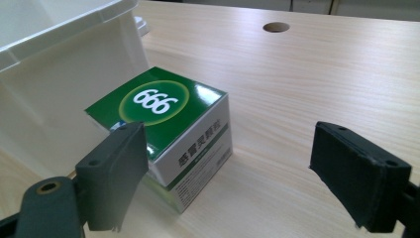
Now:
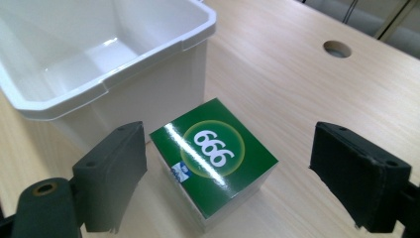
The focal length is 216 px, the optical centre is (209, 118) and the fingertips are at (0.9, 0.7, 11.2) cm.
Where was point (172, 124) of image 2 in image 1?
[109, 96]
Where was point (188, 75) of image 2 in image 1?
[122, 54]
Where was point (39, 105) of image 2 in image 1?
out of view
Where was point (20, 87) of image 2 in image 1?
out of view
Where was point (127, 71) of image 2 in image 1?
[39, 41]
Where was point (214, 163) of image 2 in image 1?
[156, 112]
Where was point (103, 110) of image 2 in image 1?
[23, 92]
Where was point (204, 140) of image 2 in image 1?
[145, 97]
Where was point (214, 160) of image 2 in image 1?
[156, 109]
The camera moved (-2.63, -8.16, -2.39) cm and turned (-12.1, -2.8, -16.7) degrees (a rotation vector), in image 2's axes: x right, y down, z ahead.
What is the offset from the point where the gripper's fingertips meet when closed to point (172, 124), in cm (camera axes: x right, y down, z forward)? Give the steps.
In image 1: (109, 96)
Lens distortion: small
Corrected for the turn = (109, 96) rotated by (12.1, 2.8, 16.7) degrees = (134, 22)
Shift in y = 22 - 124 = -102 px
Pixels from centre = 22 - 118 = -96 px
Depth = (focal length * move down - pixels from centre * move ahead) / shift = (216 * (-8.16) - (-96) * (-2.39)) / (-102) = (-1762.56 - 229.44) / (-102) = -1992 / (-102) = 19.5 cm
Right of the camera = (x - centre x) * depth / focal length = (172 - 209) * 19.5 / 216 = -3.3 cm
Down from the camera = (y - centre y) * depth / focal length = (124 - 118) * 19.5 / 216 = 0.5 cm
Offset = (right, down, depth) - fingertips = (-3.3, 0.5, 19.5) - (0.9, 0.7, 11.2) = (-4.2, -0.2, 8.3) cm
Would the fingertips close on that exact spot? no
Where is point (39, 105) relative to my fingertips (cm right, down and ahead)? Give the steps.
In image 1: out of view, so can't triangulate
Depth: about 13.7 cm
Right of the camera = (x - centre x) * depth / focal length = (39 - 209) * 13.7 / 216 = -10.8 cm
Down from the camera = (y - centre y) * depth / focal length = (105 - 118) * 13.7 / 216 = -0.8 cm
Offset = (right, down, depth) - fingertips = (-10.8, -0.8, 13.7) - (0.9, 0.7, 11.2) = (-11.7, -1.5, 2.5) cm
Would the fingertips close on that exact spot? no
